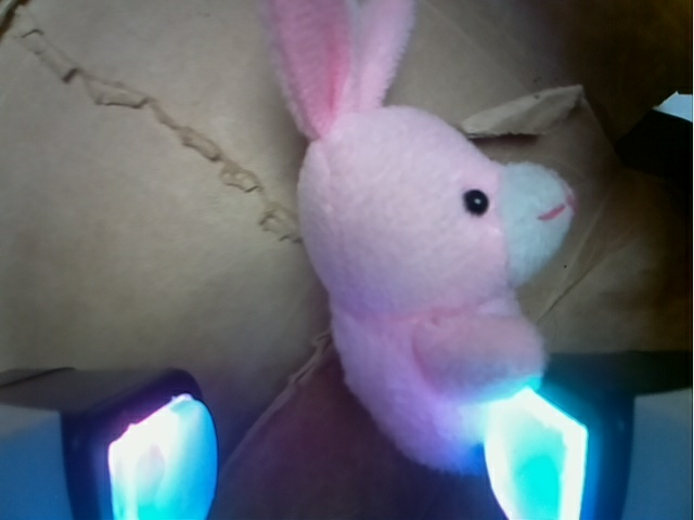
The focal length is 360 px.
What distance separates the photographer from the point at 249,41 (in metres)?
0.079

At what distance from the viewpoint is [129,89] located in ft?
0.246

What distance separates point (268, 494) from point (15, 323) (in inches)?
2.78

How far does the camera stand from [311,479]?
0.281 ft

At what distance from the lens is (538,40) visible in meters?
0.090

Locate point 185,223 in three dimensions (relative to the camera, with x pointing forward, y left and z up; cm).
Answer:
(7.9, 3.2, 0.9)

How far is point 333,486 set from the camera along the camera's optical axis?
87mm

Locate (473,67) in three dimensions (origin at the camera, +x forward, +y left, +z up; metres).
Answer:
(0.089, -0.037, 0.051)

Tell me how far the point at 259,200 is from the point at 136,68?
0.130ft

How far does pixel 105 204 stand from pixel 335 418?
0.072 m

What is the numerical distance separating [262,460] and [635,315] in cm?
10.2

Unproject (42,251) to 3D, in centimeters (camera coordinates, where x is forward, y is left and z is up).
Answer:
(7.4, 6.3, 0.3)

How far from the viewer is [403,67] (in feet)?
0.280

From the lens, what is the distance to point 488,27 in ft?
0.290

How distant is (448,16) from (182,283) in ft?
0.303

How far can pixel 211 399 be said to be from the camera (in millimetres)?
82

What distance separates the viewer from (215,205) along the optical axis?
0.262ft
